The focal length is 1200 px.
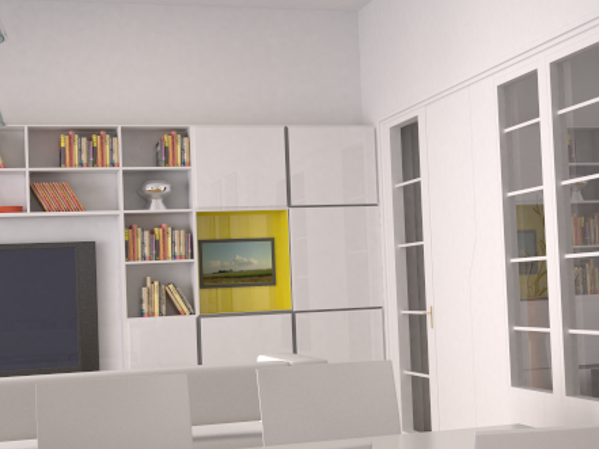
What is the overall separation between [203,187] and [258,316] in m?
1.09

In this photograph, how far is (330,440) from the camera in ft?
13.3

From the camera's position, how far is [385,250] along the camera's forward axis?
9.54 metres

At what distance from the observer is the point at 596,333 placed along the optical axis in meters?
6.16

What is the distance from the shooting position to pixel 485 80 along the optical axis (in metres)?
7.47

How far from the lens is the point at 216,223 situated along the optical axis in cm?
974

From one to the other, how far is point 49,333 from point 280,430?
561 cm

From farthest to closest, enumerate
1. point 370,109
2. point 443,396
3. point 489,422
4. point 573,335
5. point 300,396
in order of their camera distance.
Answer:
point 370,109, point 443,396, point 489,422, point 573,335, point 300,396

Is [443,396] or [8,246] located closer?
[443,396]

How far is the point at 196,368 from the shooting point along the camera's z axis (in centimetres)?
553

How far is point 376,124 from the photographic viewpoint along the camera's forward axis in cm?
976

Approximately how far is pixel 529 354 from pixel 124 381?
3.60 metres

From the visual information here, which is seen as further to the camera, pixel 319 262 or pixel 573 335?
pixel 319 262

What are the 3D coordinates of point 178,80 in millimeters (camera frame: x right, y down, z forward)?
(-956, -1154, 9832)

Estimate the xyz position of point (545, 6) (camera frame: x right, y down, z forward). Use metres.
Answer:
(1.36, -1.22, 6.58)

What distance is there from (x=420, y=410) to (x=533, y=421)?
2653 millimetres

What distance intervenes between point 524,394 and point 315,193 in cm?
315

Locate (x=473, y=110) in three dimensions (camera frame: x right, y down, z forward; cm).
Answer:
(112, -74, 769)

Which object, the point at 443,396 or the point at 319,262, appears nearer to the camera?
the point at 443,396

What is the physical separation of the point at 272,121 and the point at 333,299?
157 cm

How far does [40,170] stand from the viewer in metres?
9.19

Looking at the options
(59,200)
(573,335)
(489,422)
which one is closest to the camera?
(573,335)

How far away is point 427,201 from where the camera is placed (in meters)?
8.58
